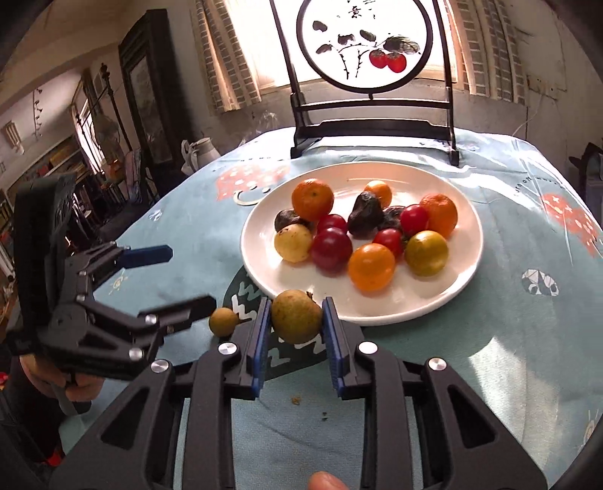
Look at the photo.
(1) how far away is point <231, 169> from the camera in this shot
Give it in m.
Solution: around 0.484 metres
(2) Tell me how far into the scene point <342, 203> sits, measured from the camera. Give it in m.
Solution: around 0.296 metres
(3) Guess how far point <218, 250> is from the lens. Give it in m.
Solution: around 0.287 metres
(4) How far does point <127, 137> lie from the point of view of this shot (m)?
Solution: around 1.506 metres
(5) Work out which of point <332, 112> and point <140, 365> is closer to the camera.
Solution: point <140, 365>
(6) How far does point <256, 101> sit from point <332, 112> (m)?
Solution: around 0.409 metres
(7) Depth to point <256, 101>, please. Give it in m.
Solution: around 1.043 metres
